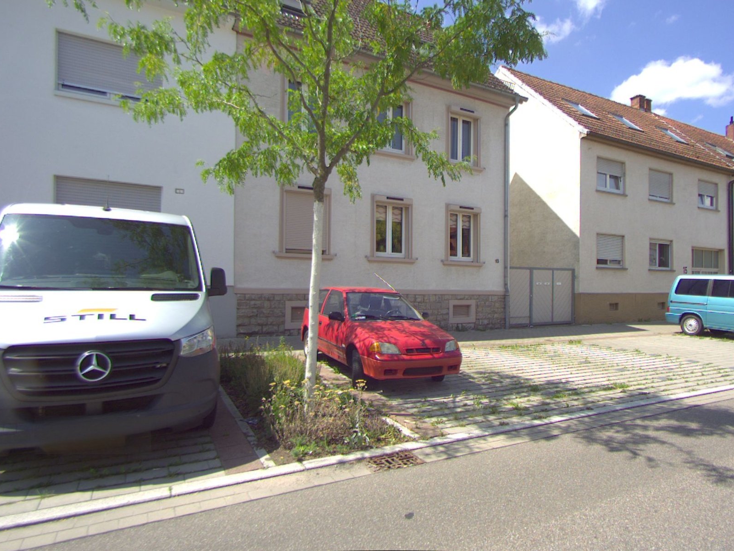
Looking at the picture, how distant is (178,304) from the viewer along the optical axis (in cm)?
402

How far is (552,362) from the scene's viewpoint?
25.5 ft

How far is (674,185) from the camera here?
19.4 meters

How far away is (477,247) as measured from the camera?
1436 centimetres

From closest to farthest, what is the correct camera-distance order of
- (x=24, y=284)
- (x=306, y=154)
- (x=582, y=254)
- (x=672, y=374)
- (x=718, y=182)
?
1. (x=24, y=284)
2. (x=306, y=154)
3. (x=672, y=374)
4. (x=582, y=254)
5. (x=718, y=182)

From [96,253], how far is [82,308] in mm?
2401

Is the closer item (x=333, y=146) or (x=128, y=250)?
(x=333, y=146)

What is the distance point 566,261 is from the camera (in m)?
16.7

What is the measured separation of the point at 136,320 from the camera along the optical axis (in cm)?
375

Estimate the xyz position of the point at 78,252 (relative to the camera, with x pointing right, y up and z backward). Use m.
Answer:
(-3.34, 0.26, -5.47)

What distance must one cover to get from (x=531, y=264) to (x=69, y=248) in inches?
544

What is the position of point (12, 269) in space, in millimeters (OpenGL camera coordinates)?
(-2943, 45, -3955)

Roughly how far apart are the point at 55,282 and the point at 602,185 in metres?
18.1

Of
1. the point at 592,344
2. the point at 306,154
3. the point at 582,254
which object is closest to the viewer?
the point at 306,154

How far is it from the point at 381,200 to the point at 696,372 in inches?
336

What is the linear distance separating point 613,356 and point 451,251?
629cm

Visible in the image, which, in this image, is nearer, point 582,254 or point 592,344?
point 592,344

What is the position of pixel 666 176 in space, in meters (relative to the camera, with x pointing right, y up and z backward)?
(13.37, 4.25, -19.36)

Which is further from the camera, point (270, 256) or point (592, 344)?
point (270, 256)

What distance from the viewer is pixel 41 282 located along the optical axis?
3748 millimetres

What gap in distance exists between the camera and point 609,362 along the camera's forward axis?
314 inches

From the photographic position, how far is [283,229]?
37.8ft

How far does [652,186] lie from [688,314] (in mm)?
7283
